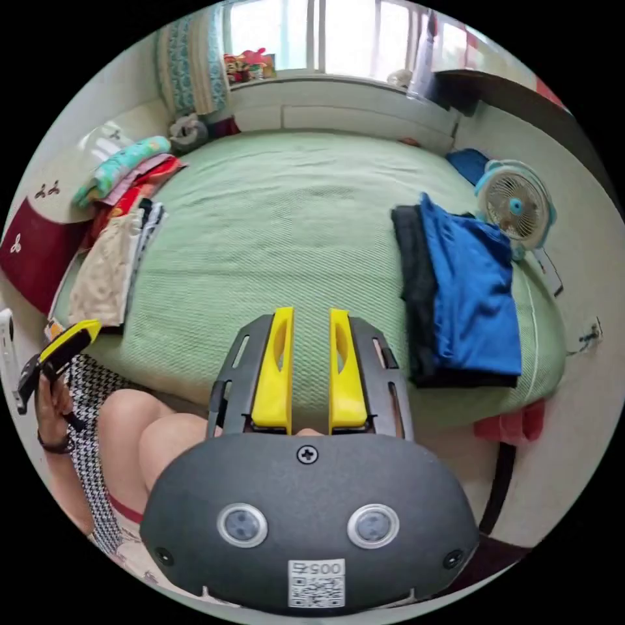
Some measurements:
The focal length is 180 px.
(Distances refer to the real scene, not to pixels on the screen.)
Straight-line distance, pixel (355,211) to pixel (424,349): 34.2 cm.
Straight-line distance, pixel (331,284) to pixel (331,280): 0.9 cm.
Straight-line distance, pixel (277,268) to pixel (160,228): 42.7 cm.
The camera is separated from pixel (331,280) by 30.3 cm.
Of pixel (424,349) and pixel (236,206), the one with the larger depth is pixel (236,206).
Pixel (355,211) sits 38.3 cm from the camera.
